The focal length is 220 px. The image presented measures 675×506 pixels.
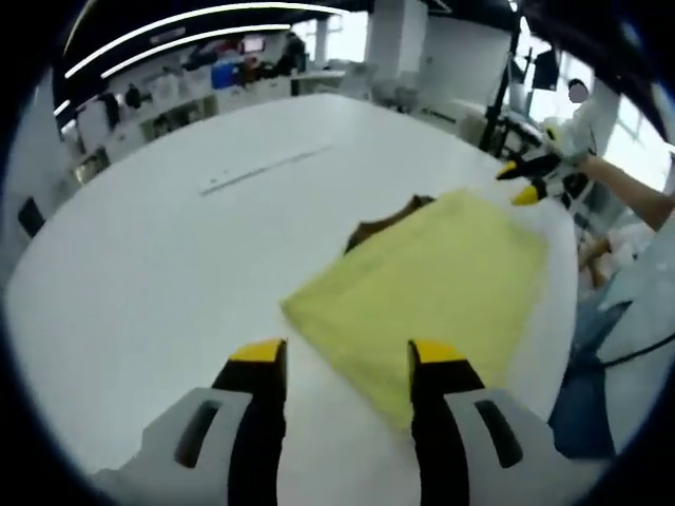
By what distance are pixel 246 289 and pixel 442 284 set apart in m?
0.210

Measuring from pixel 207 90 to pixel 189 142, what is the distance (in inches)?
69.09

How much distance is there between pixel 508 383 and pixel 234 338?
272mm

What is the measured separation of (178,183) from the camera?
0.337 metres

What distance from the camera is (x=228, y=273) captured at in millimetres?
220

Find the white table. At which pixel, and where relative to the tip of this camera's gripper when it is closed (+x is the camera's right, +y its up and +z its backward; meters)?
(158, 274), offset (-0.229, 0.017, -0.080)

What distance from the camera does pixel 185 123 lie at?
8.935 feet

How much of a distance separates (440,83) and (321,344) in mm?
5050

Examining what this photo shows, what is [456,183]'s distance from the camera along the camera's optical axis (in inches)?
15.52

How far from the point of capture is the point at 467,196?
36.1 centimetres

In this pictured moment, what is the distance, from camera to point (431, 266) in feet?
0.810

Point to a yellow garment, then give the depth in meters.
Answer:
(438, 274), 0.239 meters

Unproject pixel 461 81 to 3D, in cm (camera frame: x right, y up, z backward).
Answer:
(224.5, 322.2, -302.0)

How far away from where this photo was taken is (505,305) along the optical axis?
0.700 ft

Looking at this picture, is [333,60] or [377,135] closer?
[377,135]

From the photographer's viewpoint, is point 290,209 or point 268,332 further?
point 290,209

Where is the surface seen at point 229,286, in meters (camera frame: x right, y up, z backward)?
(-0.122, -0.040, -0.210)

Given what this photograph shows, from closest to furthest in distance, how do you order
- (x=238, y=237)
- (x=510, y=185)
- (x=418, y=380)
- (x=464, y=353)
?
1. (x=418, y=380)
2. (x=464, y=353)
3. (x=238, y=237)
4. (x=510, y=185)

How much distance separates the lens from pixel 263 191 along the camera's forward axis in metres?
0.324
